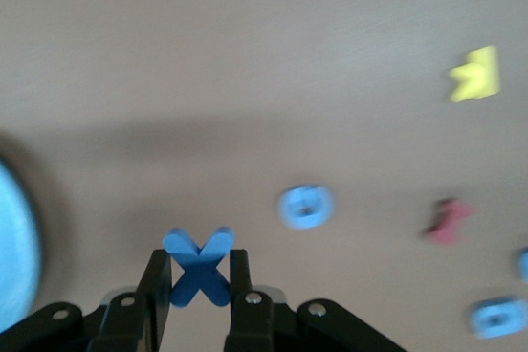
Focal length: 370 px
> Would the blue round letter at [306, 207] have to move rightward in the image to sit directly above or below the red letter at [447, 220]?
yes
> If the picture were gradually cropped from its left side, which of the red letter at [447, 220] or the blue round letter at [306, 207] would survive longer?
the red letter
